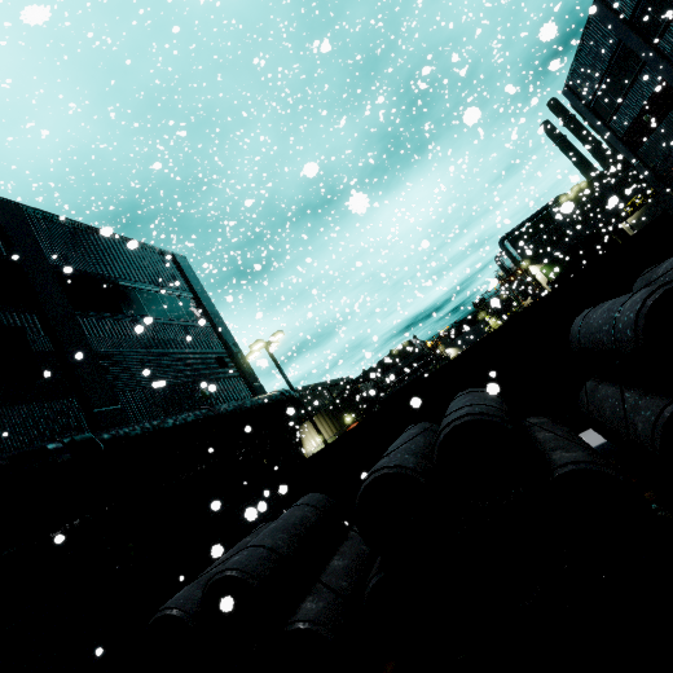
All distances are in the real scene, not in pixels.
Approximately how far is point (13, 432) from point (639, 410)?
36.5 ft

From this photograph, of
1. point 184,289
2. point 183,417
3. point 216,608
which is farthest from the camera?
point 184,289

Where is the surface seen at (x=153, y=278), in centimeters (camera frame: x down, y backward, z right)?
(-245, -1746, -772)

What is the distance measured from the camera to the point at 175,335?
16.3 m

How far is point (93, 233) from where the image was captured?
15914 millimetres

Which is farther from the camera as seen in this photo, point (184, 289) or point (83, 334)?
point (184, 289)

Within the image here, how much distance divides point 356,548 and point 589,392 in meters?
3.50

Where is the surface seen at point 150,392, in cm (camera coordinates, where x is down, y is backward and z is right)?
(176, -1325, -588)

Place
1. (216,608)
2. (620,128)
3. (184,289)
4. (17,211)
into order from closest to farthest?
(216,608), (17,211), (184,289), (620,128)

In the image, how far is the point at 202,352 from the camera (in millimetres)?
17127

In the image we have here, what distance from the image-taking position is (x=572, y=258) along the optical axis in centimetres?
6709

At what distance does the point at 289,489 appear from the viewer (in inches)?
495

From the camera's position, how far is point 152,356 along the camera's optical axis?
14.4 meters

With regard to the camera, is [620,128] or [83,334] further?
[620,128]

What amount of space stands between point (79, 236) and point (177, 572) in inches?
470

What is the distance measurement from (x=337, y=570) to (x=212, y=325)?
15.6 meters

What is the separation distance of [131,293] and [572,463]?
1601cm

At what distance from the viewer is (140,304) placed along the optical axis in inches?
623

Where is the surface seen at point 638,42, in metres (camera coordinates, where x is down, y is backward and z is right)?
(-15.57, -21.11, 15.97)

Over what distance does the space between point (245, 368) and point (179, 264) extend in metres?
6.00

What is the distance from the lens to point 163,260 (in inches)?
754

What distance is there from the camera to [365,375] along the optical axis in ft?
254

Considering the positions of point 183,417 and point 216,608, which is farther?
point 183,417
